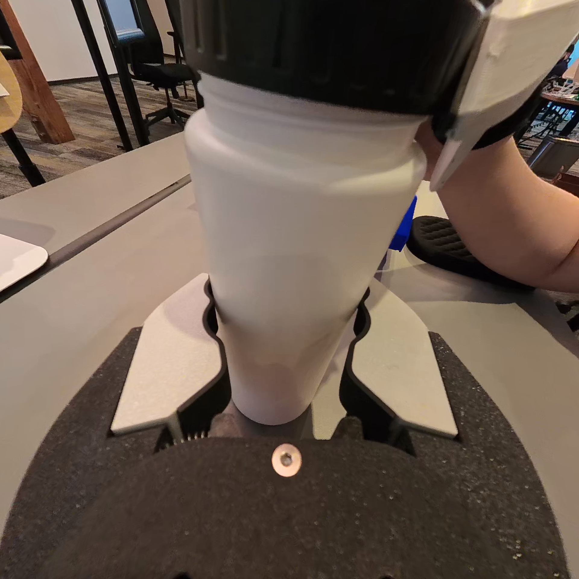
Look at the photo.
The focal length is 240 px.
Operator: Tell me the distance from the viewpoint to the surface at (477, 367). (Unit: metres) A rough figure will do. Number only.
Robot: 0.24
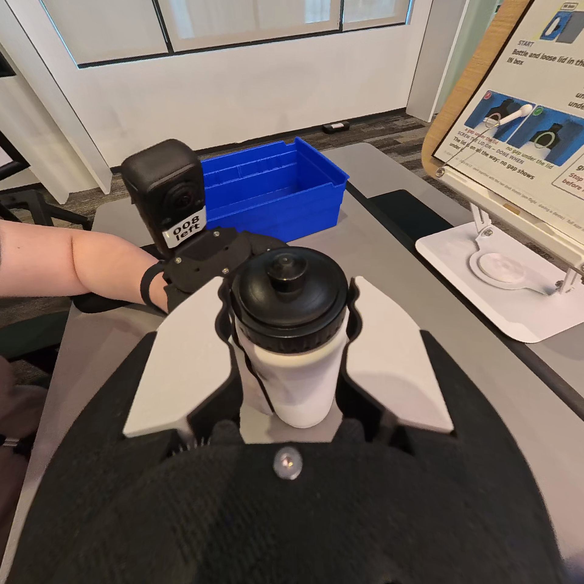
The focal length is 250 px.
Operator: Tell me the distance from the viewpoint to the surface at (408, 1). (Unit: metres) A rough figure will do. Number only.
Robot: 2.32
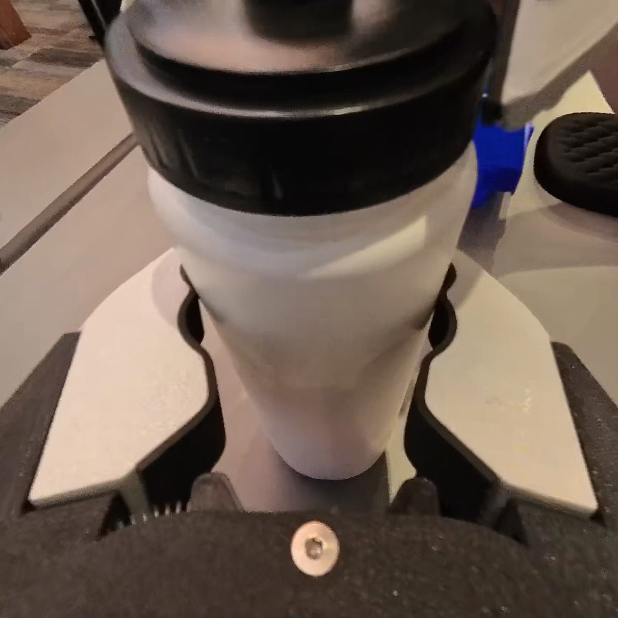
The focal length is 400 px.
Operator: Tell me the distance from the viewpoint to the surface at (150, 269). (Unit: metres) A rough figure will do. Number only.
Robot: 0.11
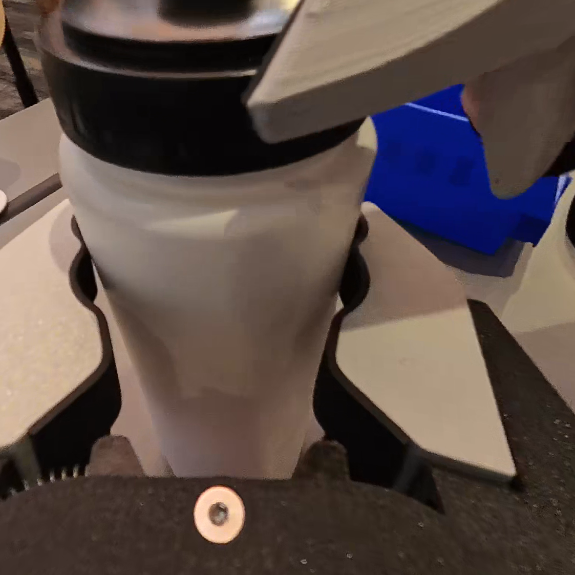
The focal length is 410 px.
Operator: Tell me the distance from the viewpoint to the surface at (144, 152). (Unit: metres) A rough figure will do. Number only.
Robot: 0.06
